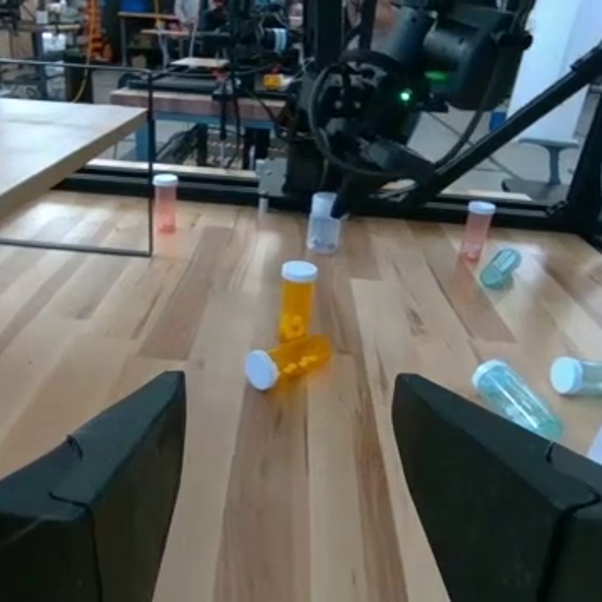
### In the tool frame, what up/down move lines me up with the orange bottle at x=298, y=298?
down by 8.2 centimeters

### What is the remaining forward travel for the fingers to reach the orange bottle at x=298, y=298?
29.7 centimeters

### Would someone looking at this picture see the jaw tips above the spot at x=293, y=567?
yes

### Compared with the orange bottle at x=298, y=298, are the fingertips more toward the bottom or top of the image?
bottom

